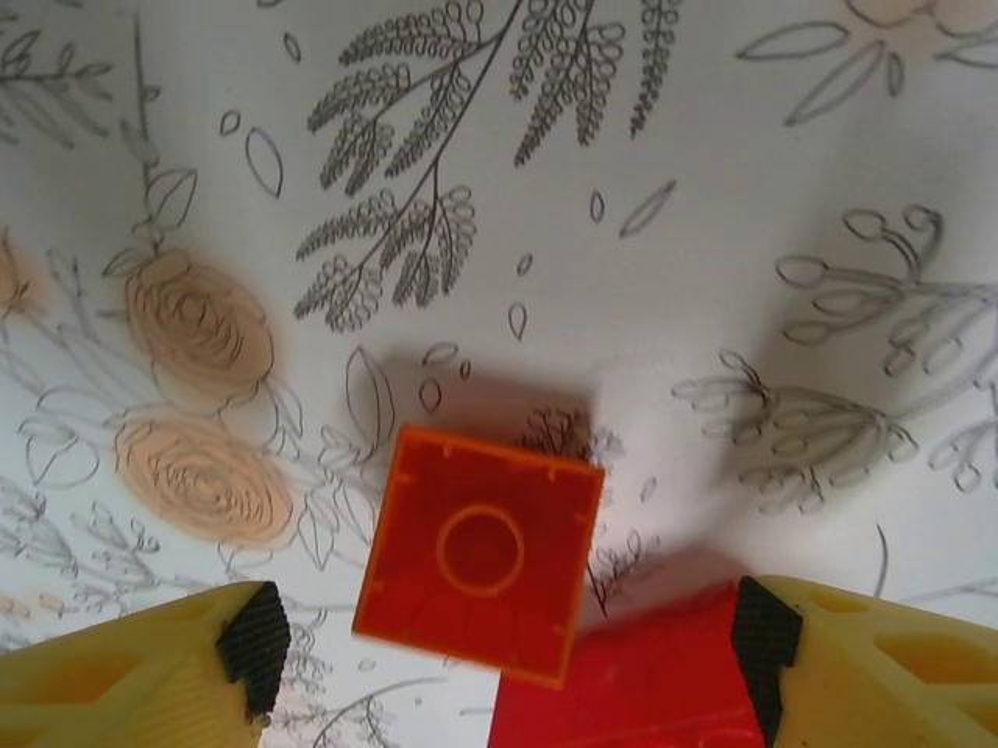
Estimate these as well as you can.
If I put my fingers on the right side of the red lego located at 652,681, from the camera's view, are they between the red lego located at 652,681 and the orange lego located at 476,568?
no

If I put my fingers on the right side of the orange lego located at 476,568, from the camera's view, are they between the orange lego located at 476,568 and the red lego located at 652,681?
yes

With y measured upward from the image's bottom edge, is the y of the orange lego located at 476,568 greater than the y of the red lego located at 652,681?
yes

A scan reads the image's pixels row by row starting from the top. Which does it reach first, the red lego located at 652,681 or the orange lego located at 476,568?
the orange lego

